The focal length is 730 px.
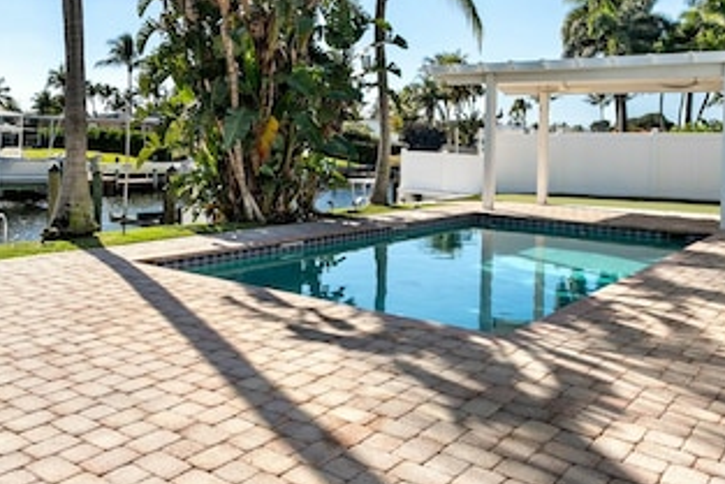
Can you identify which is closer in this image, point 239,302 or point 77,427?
point 77,427

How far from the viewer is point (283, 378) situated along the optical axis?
4711mm

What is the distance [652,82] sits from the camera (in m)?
14.7

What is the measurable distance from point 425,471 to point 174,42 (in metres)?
9.54

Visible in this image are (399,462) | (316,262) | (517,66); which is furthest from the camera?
(517,66)

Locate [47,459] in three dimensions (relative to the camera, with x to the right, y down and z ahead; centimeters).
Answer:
(-147, 100, 342)

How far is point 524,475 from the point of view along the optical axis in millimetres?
3511

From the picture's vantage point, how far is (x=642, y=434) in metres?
4.06

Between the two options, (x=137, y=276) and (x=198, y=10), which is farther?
(x=198, y=10)

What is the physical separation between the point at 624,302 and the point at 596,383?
2612mm

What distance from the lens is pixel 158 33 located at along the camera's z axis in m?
11.7

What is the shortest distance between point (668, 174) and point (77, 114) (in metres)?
15.1

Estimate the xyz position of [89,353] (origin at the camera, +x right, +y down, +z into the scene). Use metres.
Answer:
(-1.90, 0.76, 5.05)

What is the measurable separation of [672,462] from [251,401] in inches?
84.5

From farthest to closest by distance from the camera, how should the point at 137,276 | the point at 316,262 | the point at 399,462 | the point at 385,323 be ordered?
the point at 316,262, the point at 137,276, the point at 385,323, the point at 399,462

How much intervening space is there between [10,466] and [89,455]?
346mm

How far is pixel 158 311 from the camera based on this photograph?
6.30 meters

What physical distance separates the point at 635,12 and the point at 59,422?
32.3 metres

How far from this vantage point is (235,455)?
11.7ft

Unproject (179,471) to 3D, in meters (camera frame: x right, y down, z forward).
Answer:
(-0.83, 1.02, 3.39)

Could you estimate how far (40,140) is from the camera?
4463 centimetres

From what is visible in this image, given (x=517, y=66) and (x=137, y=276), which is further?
(x=517, y=66)

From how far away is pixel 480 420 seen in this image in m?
4.15
